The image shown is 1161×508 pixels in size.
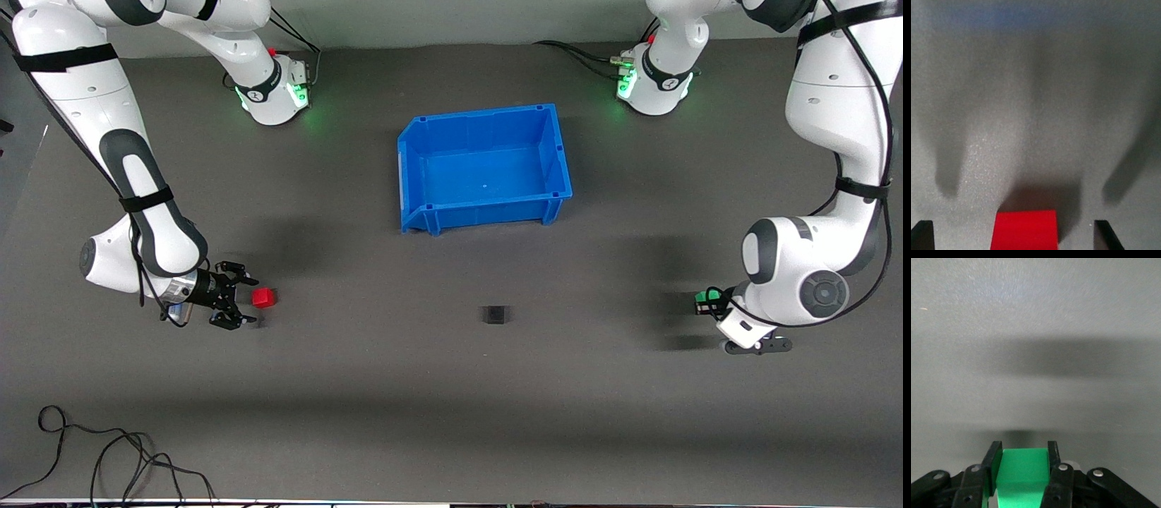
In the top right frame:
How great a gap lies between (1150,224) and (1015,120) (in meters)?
0.106

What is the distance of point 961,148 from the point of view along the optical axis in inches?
5.36

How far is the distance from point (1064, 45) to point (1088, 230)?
115 millimetres

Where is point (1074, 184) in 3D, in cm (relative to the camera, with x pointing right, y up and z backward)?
(2.0, -3.2, -14.7)

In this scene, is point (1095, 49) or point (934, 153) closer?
point (1095, 49)

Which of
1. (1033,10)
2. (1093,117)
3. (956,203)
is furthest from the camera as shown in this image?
(956,203)

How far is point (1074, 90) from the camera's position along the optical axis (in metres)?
0.118

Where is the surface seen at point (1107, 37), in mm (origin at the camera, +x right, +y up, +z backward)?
(27, 34, -107)

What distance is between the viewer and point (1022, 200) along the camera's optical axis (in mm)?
155

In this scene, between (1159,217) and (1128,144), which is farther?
(1159,217)

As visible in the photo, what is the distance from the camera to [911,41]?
0.108 metres

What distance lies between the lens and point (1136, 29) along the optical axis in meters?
0.105

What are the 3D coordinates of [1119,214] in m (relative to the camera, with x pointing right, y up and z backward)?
(0.049, -0.052, -0.159)

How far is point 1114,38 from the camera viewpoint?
107 mm

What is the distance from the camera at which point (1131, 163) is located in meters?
0.139

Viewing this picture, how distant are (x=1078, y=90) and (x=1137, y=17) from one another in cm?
3.5

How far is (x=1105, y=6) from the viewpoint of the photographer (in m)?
0.101

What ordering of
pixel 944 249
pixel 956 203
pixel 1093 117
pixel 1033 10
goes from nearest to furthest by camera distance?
pixel 1033 10 < pixel 1093 117 < pixel 956 203 < pixel 944 249

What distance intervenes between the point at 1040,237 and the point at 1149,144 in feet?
0.237

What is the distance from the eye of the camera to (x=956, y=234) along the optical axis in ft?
0.567

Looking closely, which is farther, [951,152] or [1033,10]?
[951,152]

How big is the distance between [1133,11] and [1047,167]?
0.264 ft

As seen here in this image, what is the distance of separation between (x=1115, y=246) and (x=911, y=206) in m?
0.118
